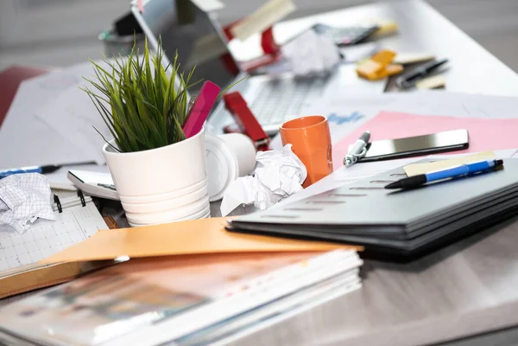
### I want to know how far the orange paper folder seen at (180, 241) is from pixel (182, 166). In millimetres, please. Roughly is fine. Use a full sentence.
The distance from the orange paper folder seen at (180, 241) to pixel (182, 166) is 104 millimetres.

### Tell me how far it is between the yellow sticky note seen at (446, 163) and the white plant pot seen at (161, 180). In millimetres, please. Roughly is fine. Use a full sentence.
The distance of the yellow sticky note seen at (446, 163) from the white plant pot seen at (161, 180) is about 288 millimetres.

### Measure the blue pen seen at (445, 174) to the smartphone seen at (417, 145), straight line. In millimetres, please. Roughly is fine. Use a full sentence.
The estimated distance from the smartphone seen at (417, 145) to the blue pen seen at (445, 174) is 195 millimetres.

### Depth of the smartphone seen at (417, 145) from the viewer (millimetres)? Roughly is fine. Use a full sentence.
The smartphone seen at (417, 145) is at a depth of 1160 millimetres.

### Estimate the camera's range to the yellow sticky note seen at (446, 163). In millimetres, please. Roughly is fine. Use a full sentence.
Measured from the camera, the yellow sticky note seen at (446, 163) is 995 millimetres away.

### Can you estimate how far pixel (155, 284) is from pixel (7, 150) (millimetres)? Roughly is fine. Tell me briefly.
Straight-line distance, pixel (7, 150) to pixel (155, 284): 581 millimetres.

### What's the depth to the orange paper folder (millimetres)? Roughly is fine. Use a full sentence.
The image puts the orange paper folder at a depth of 961 millimetres.

